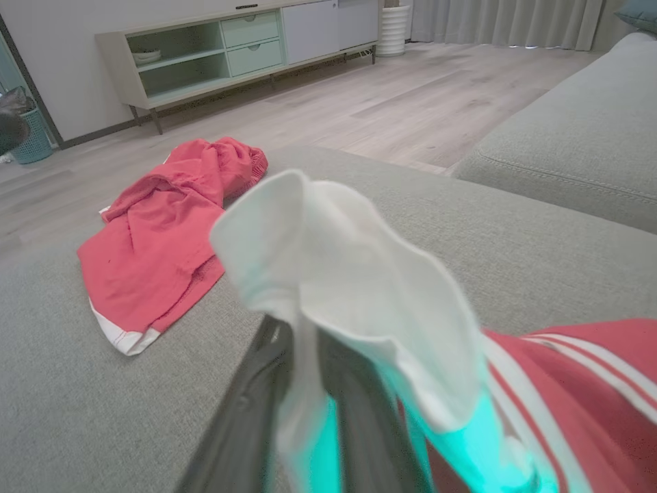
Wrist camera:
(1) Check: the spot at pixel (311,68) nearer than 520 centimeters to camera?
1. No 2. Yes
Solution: 2
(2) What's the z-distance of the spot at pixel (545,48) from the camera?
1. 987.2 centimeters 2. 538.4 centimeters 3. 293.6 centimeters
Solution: 3
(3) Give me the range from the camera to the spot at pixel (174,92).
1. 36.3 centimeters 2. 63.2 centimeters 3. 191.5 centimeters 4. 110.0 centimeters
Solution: 3
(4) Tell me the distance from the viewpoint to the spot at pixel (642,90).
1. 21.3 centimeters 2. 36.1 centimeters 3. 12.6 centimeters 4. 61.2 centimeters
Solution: 4
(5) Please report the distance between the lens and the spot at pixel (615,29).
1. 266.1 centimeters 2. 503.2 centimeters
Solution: 1
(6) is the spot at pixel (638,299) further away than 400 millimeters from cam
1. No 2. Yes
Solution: 1
